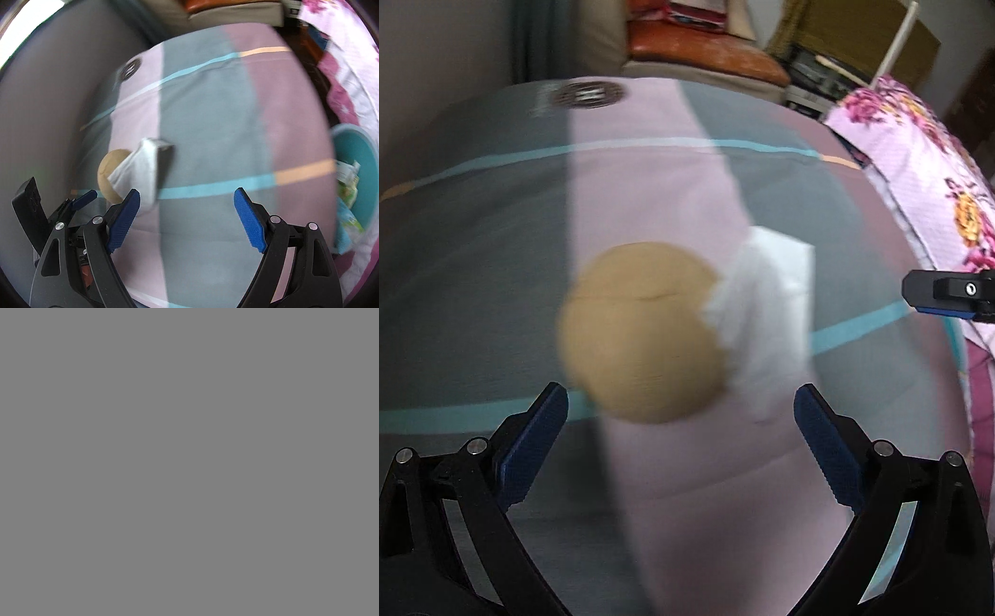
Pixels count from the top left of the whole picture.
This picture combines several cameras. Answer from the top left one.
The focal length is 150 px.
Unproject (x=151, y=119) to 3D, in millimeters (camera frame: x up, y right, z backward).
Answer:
(59, -63, -246)

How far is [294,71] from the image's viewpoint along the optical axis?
0.510 ft

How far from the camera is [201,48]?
0.243 meters

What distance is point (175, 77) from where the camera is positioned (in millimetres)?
248

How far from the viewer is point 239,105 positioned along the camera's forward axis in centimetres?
18.4

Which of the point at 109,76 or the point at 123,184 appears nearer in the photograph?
the point at 123,184

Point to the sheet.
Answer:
(208, 118)

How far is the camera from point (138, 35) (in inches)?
29.79

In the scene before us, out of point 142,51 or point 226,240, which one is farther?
point 142,51

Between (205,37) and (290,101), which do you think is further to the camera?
(205,37)

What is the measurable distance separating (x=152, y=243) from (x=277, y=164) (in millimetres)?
204

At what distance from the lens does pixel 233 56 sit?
206 mm

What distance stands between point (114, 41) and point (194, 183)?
899 mm

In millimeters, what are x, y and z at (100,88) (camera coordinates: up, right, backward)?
(220, -297, -398)

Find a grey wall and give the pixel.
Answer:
(47, 106)

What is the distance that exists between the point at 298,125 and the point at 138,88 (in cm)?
31.2

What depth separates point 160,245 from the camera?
0.596ft

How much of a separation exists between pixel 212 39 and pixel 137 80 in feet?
0.643

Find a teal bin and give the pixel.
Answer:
(358,165)

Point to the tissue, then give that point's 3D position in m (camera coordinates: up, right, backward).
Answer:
(137, 170), at (-0.027, -0.074, -0.209)

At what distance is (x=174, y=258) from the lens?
0.552 feet
